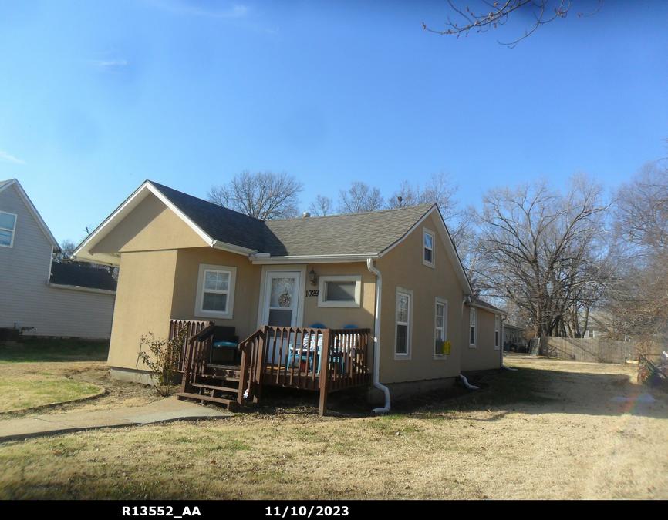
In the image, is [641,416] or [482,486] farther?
[641,416]

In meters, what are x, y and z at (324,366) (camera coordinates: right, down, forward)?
(-0.17, 1.89, 8.24)

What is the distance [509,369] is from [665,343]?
6.73 metres

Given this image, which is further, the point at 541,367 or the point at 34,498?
the point at 541,367

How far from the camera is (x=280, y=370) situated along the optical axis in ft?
28.2

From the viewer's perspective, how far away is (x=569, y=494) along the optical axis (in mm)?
4242

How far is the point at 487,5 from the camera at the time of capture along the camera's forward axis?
426 cm

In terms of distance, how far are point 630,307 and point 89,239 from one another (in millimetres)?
19455

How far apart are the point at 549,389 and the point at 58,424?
44.7ft

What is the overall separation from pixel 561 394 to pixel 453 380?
10.2 feet

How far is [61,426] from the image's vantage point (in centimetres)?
603

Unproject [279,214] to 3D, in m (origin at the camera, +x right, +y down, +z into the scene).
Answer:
(-4.56, -3.82, 38.94)

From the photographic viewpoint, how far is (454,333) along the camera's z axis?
1402cm

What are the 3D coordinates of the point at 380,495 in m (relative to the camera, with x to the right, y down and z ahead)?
(0.42, 2.15, 4.22)

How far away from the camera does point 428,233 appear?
41.5ft

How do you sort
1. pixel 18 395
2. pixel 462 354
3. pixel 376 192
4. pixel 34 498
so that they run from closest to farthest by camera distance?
pixel 34 498
pixel 18 395
pixel 462 354
pixel 376 192

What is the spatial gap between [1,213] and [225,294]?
526 inches

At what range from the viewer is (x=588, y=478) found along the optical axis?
4.79m

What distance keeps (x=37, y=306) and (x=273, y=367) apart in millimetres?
15887

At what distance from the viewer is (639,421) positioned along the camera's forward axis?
881cm

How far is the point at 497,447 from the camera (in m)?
6.46

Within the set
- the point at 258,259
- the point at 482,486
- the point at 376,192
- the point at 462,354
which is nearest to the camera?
the point at 482,486

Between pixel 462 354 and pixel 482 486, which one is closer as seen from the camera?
pixel 482 486
